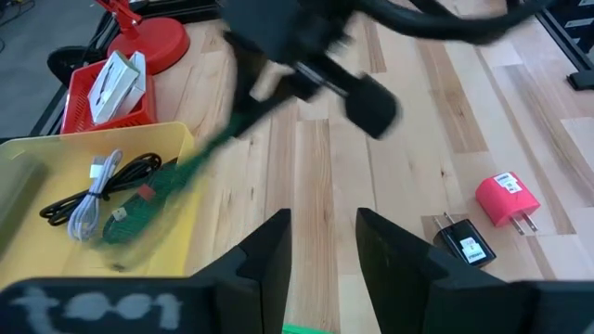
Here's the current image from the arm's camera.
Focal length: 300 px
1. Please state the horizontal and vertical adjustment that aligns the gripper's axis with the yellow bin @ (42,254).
Left 31.1 centimeters, down 15.7 centimeters
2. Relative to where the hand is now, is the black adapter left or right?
Right
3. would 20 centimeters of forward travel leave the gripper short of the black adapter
No
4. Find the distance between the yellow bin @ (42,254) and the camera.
Around 34.8 centimeters
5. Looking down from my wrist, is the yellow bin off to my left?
Yes
